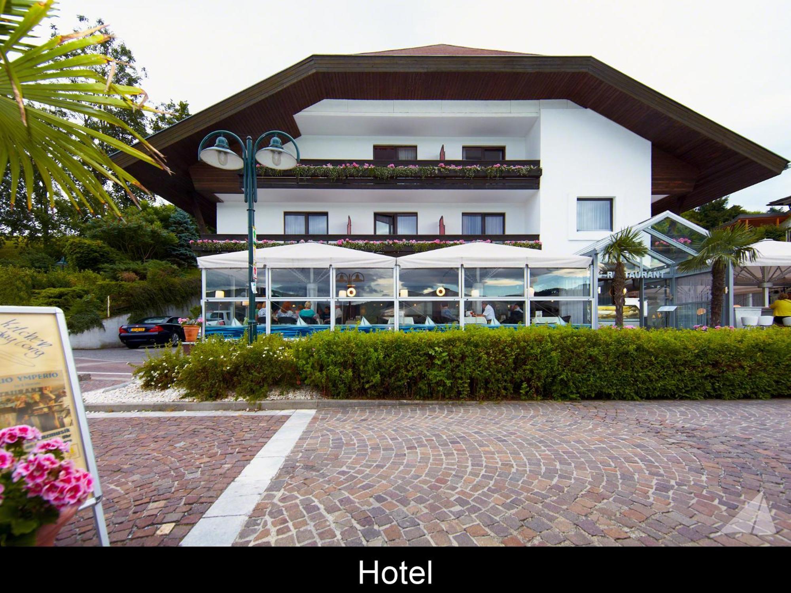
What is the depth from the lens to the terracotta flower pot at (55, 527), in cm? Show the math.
Opposite edges: (70, 505), (41, 546)
Actual span across the line of sight: about 23.9 cm
Span in pixels = sqrt((70 - 41)^2 + (546 - 505)^2) = 50 px
Focal length: about 310 px
Distance = focal length * actual span / span in pixels = 310 * 23.9 / 50 = 148.2 cm
